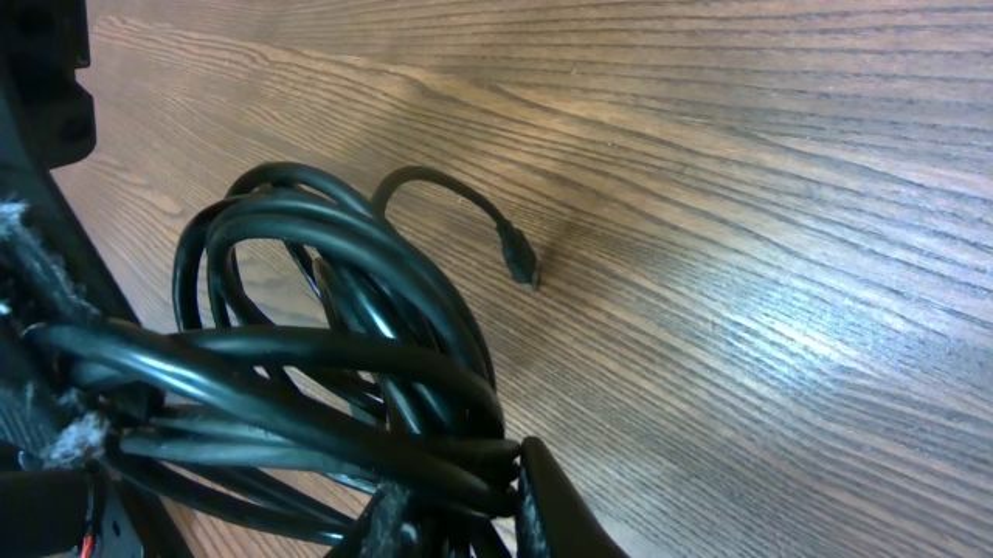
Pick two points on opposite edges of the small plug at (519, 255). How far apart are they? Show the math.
True size ≈ 3.6 cm
Endpoints: (504, 221), (535, 291)
Size in pixels = √((535 − 504)² + (291 − 221)²) = 77 px
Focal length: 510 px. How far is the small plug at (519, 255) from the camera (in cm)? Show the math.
Depth = focal length × true size / size in pixels = 510 × 3.6 / 77 = 23.8 cm
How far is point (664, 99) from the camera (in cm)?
22.3
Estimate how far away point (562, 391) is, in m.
0.22
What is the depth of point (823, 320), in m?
0.18
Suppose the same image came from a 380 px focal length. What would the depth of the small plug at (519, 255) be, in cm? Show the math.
Depth = focal length × true size / size in pixels = 380 × 3.6 / 77 = 17.8 cm
